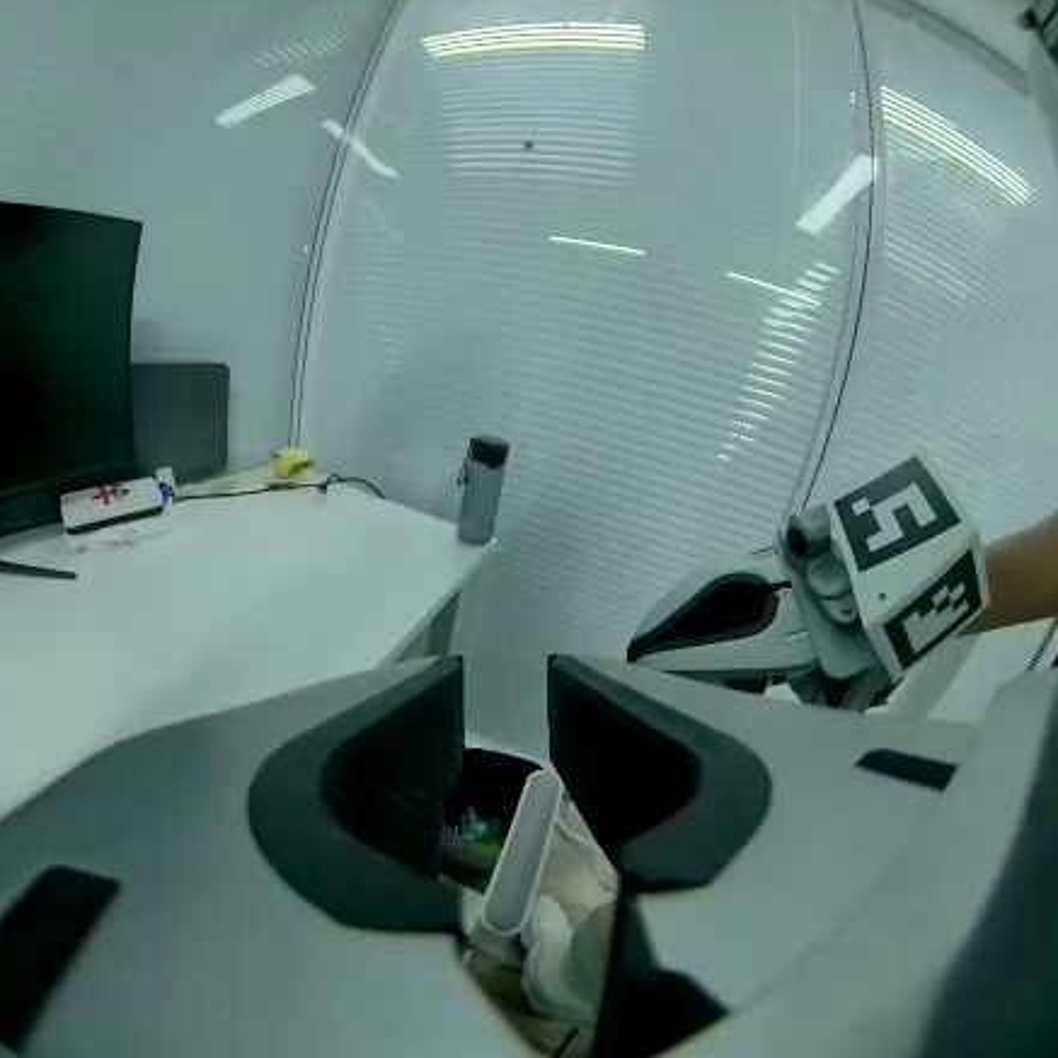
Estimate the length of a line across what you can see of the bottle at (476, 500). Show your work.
Real size ~ 20.2 cm
Opposite edges: (469, 540), (489, 436)
Apparent size = sqrt((489 - 469)**2 + (540 - 436)**2) = 106 px
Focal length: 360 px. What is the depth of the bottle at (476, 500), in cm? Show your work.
Depth = focal length * real size / apparent size = 360 * 20.2 / 106 = 68.6 cm
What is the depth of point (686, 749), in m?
0.055
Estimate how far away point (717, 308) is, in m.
0.583
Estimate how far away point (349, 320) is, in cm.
79.3
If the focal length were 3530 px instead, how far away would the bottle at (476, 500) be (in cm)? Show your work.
Depth = focal length * real size / apparent size = 3530 * 20.2 / 106 = 672.7 cm
